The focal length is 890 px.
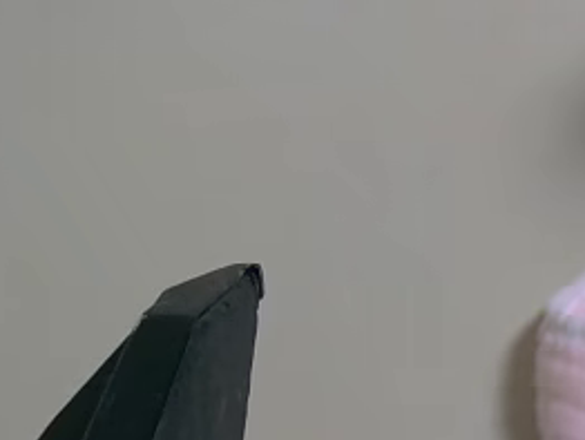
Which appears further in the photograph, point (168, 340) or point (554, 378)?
point (554, 378)

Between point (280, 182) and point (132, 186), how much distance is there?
0.225ft

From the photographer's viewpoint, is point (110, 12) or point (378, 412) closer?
point (378, 412)

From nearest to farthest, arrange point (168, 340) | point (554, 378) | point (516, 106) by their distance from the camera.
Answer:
point (168, 340) → point (554, 378) → point (516, 106)

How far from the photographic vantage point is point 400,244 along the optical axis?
0.364 metres

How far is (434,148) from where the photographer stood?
0.400 meters

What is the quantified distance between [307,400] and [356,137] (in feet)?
0.465

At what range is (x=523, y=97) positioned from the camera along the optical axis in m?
0.412

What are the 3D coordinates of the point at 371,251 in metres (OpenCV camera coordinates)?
(0.033, 0.013, 0.365)

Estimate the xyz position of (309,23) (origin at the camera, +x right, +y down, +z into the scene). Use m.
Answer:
(0.010, -0.105, 0.485)

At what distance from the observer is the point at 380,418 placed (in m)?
0.310

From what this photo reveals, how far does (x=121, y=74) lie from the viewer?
0.485 meters

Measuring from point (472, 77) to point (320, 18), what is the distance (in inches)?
3.93

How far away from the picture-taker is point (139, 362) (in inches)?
3.90

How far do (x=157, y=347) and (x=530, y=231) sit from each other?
0.906 feet

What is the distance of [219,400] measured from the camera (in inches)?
4.33

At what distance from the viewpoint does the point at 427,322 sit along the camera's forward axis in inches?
13.15

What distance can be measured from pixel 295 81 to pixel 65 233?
13.2 cm

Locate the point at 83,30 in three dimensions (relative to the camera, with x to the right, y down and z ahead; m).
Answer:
(-0.112, -0.104, 0.520)

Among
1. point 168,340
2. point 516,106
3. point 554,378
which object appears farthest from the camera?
point 516,106

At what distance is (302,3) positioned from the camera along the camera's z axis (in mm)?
500

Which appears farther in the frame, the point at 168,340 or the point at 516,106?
the point at 516,106

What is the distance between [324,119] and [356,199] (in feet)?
0.190
